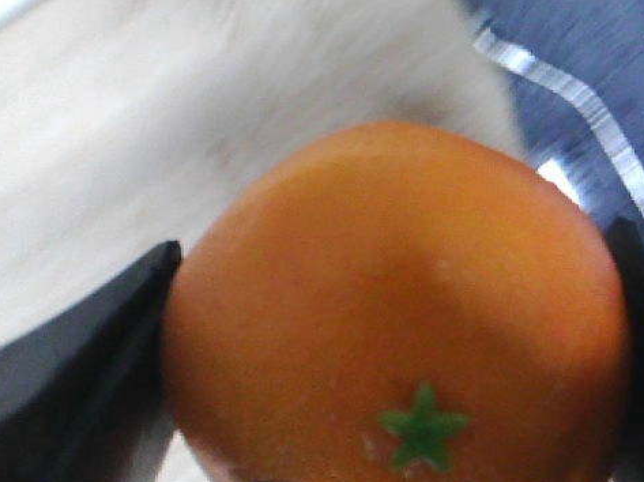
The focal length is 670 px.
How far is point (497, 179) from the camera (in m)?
0.095
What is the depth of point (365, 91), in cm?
17.1
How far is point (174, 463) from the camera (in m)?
0.177
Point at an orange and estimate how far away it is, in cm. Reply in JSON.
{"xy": [402, 262], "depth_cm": 8.5}
